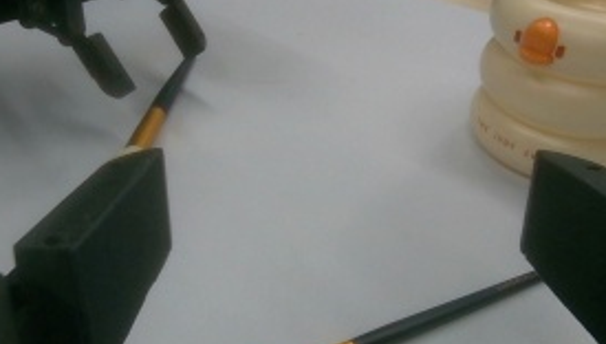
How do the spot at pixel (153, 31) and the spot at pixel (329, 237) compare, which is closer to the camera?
The spot at pixel (329, 237).
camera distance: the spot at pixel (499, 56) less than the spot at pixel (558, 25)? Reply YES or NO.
NO.
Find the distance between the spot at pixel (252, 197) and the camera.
10.8 in.
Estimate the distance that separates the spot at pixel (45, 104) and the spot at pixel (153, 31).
5.4 in.
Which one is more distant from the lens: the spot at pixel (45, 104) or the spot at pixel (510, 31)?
The spot at pixel (45, 104).
